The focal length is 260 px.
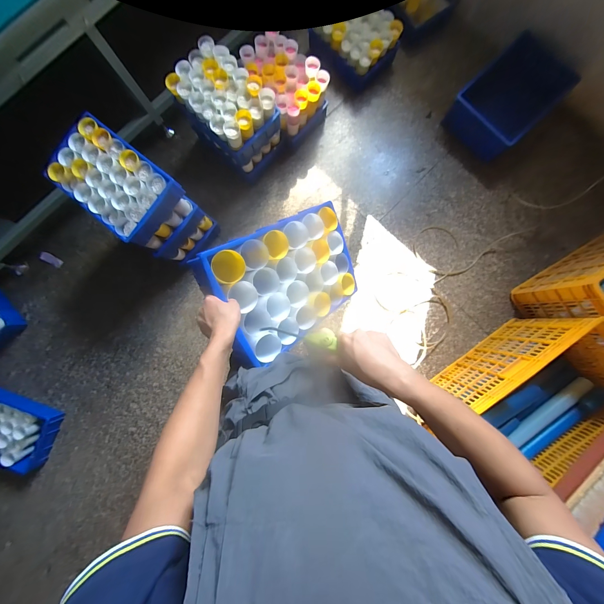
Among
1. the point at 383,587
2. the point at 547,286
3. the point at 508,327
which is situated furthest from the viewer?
the point at 508,327

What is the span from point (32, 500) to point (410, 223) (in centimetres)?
222.2

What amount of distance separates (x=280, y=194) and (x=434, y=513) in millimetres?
1358

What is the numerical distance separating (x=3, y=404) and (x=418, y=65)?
254.6 cm

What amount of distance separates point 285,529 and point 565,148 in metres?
1.683

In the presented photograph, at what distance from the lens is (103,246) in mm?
1322

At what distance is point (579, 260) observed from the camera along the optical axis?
1.115 metres

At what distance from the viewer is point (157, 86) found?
1.093 meters

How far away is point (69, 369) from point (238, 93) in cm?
147.4

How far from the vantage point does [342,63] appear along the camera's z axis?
123.6 centimetres

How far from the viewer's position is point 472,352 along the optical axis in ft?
4.063

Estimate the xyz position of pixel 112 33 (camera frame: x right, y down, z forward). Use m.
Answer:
(-0.641, -0.909, 0.880)

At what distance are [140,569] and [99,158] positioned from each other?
112.3cm

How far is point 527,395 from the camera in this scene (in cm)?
105.3

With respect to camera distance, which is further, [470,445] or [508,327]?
[508,327]

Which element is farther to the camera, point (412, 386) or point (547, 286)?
point (547, 286)

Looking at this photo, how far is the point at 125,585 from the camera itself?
178mm

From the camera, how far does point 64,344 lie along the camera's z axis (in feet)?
4.270

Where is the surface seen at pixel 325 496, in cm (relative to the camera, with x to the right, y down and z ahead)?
(1.7, 14.5, 19.4)

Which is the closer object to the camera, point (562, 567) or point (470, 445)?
point (562, 567)

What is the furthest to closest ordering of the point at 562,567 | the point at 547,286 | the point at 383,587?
the point at 547,286 → the point at 562,567 → the point at 383,587

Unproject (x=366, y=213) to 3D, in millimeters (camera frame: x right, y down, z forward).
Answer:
(328, -448, 1313)

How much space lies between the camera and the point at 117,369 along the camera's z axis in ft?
4.234
